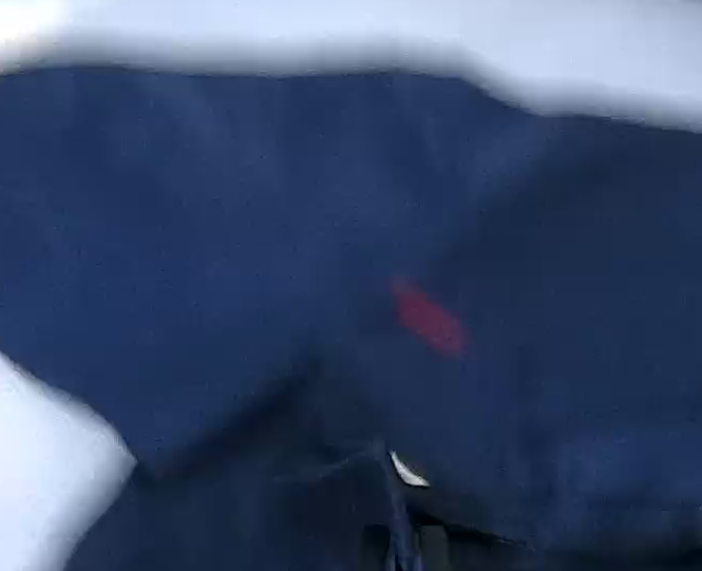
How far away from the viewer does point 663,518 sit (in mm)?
138

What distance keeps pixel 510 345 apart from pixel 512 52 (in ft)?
0.622

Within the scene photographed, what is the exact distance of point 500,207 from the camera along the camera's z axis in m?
0.210

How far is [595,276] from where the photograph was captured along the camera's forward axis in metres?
0.190

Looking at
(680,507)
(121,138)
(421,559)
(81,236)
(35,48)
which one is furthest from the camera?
(35,48)

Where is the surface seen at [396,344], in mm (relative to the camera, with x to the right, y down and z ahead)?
(12, 16, 177)

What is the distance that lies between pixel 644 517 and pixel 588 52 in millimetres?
249

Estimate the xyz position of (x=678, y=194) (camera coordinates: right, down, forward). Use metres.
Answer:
(0.119, -0.036, 0.214)

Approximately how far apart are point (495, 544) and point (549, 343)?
0.193ft

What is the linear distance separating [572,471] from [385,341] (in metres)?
0.062

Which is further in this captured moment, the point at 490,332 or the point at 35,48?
the point at 35,48

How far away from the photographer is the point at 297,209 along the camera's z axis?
21.8 centimetres

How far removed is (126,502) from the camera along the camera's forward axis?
0.520ft

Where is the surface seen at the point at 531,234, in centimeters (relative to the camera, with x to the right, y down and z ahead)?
(5.8, -1.7, 20.2)

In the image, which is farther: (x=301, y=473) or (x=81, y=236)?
(x=81, y=236)

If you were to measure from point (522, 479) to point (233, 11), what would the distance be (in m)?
0.313

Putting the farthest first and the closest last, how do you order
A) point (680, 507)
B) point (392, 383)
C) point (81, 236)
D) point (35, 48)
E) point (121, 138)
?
point (35, 48) → point (121, 138) → point (81, 236) → point (392, 383) → point (680, 507)

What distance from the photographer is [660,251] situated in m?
0.196

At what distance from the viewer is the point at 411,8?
338 millimetres

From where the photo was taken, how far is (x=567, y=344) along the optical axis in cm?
17.3

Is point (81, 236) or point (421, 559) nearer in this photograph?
point (421, 559)

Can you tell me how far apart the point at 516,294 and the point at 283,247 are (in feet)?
0.244

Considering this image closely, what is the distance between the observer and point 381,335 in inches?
7.09
